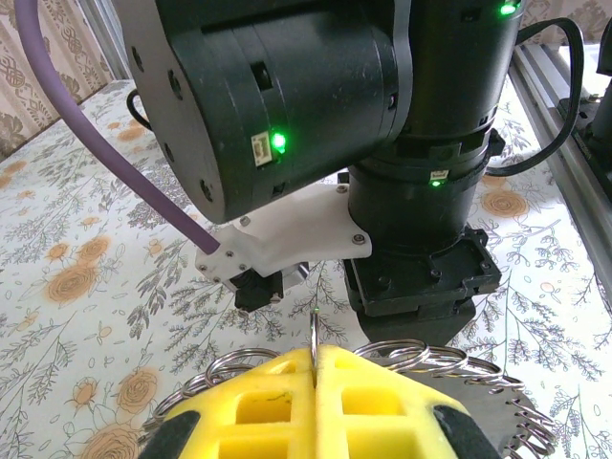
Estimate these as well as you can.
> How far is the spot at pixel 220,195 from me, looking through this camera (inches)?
3.7 in.
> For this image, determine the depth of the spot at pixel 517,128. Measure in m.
About 0.425 m from the camera.
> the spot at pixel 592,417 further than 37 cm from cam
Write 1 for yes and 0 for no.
0
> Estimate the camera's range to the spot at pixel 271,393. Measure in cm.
7.2 cm, roughly.
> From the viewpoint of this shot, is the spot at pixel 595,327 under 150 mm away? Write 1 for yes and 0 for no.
0
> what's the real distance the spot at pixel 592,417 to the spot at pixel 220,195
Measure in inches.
Around 9.5 in.
